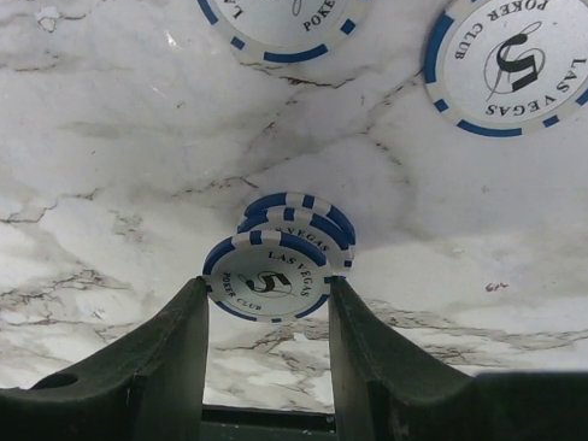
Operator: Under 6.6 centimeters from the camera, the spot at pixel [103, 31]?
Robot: no
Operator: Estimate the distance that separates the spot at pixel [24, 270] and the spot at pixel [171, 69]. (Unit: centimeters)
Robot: 13.2 centimeters
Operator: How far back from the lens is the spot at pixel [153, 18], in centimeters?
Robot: 11.5 centimeters
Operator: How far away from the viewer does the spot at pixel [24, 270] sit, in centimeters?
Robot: 20.3 centimeters
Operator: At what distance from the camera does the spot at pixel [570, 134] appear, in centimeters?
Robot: 11.9 centimeters
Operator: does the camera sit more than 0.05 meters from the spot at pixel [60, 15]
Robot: yes
